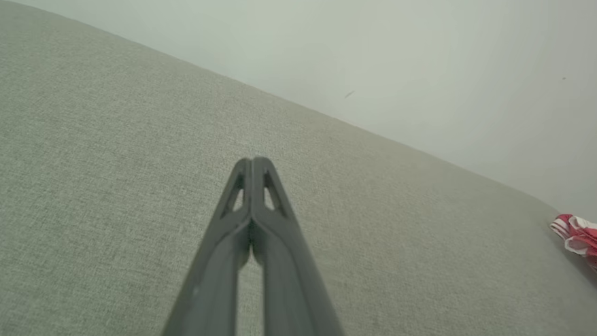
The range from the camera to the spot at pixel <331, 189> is 0.33m.
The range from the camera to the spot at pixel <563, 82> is 0.72m.
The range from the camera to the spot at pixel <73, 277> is 0.16m.
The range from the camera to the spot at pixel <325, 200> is 0.31m.
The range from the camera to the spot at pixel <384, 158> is 0.46m.
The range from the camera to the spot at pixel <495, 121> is 0.75m.
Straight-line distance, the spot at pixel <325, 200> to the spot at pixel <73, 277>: 0.21m.
